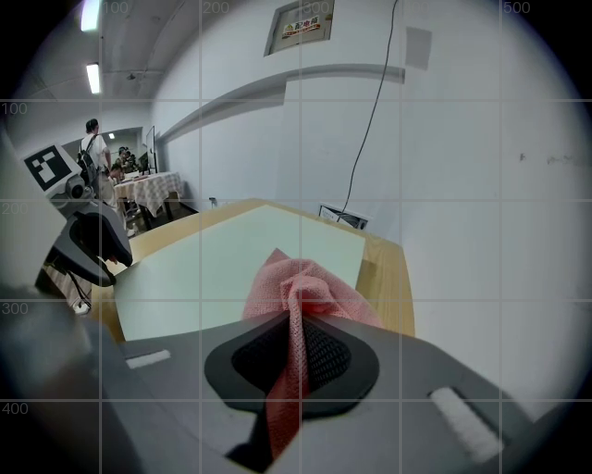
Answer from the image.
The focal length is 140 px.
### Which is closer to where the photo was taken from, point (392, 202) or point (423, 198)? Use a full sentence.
Looking at point (392, 202) and point (423, 198), the camera sits closer to point (423, 198).

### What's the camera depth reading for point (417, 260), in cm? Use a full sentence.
Point (417, 260) lies at roughly 23.8 cm from the camera.

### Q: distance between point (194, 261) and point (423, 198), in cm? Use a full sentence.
Measured in 3D, the distance from point (194, 261) to point (423, 198) is 52.3 cm.

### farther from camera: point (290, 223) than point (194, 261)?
Yes.

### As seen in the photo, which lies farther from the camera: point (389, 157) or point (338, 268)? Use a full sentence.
Between point (389, 157) and point (338, 268), the object deeper in the scene is point (389, 157).

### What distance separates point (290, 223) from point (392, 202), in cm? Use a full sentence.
A straight line from point (290, 223) to point (392, 202) would be 60.2 cm long.

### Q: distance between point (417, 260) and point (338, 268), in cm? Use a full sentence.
The real-world distance between point (417, 260) and point (338, 268) is approximately 21.0 cm.

